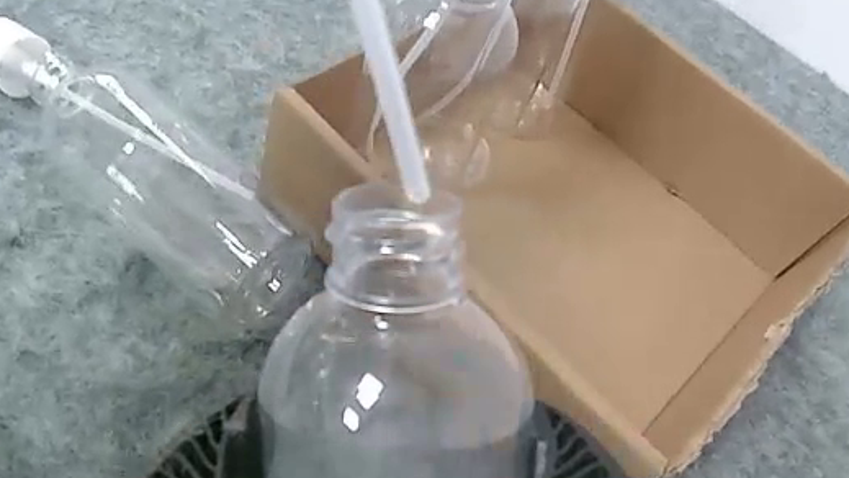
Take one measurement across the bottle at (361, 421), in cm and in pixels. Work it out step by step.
Actual span: about 4.4 cm
Edge pixels: (260, 420), (528, 423)
Apparent span = sqrt((528 - 260)^2 + (423 - 420)^2) = 268 px
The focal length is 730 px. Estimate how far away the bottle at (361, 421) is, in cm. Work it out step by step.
Depth = focal length * actual span / apparent span = 730 * 4.4 / 268 = 12.0 cm
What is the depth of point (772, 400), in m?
0.28
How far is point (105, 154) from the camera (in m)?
0.26
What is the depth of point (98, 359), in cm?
22.5
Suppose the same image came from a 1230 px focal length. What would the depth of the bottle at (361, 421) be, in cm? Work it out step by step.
Depth = focal length * actual span / apparent span = 1230 * 4.4 / 268 = 20.2 cm
